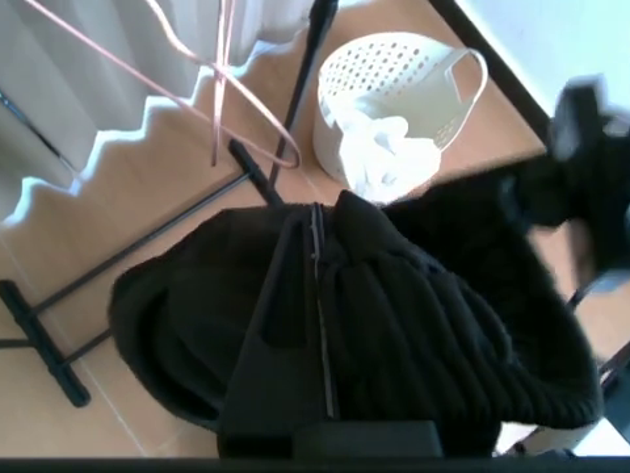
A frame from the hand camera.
depth of the surface at (235, 157)
Round it.
4 ft
If I'm looking through this camera, how far away is the surface at (246, 151)? Round it.
4 ft
I want to know how far the surface at (288, 25) is from the camera. Round it.
5 ft
From the camera, how far is the surface at (529, 97)? Round it.
5 ft
Is the distance from the camera to the surface at (20, 32) greater than the distance to the surface at (210, 176)? (Y/N)
N
Depth estimate for the surface at (307, 139), please. Round it.
5 ft
